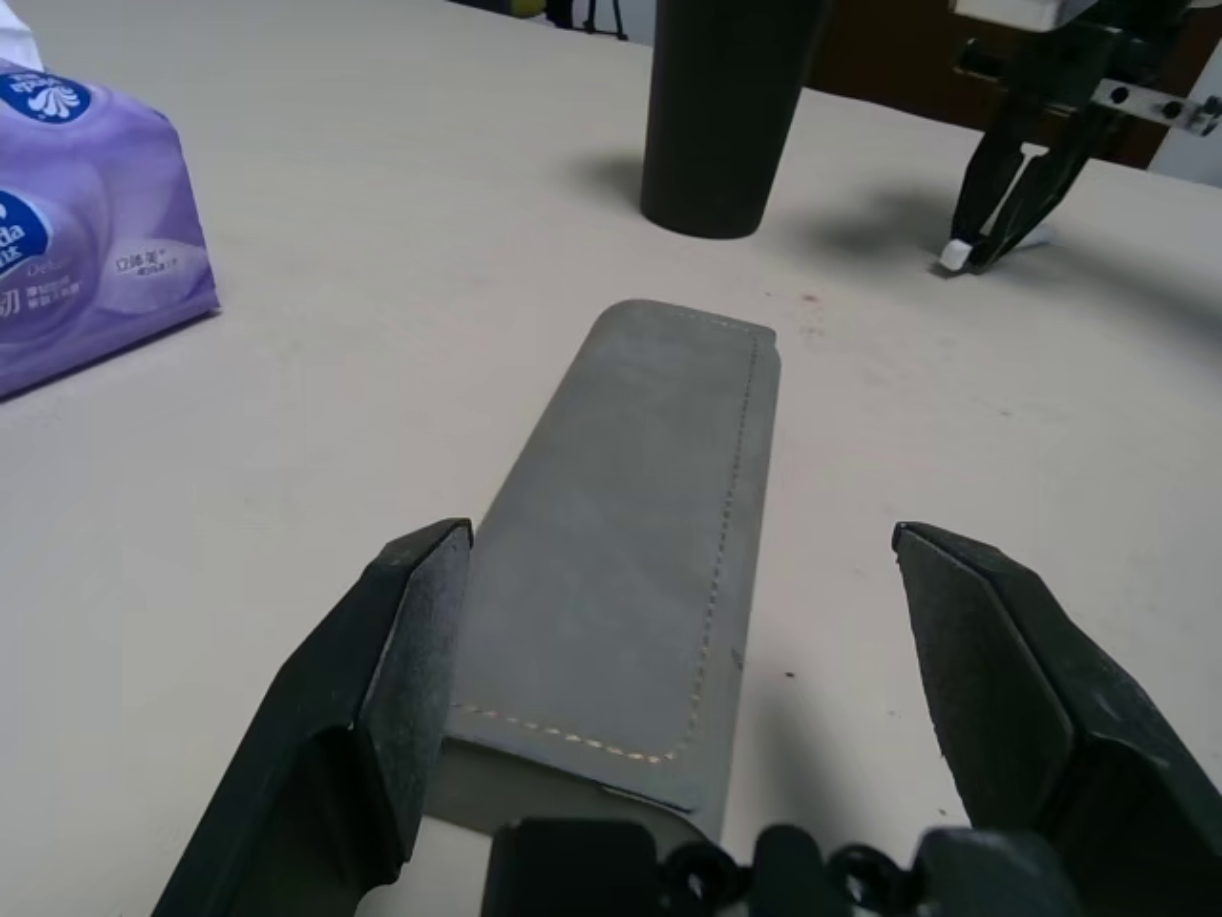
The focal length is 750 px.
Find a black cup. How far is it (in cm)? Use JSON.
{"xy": [732, 58], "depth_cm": 29.6}
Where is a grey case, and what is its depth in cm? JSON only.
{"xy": [617, 543], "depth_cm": 14.8}
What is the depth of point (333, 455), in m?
0.197
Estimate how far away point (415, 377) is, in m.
0.231
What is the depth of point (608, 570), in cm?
14.3
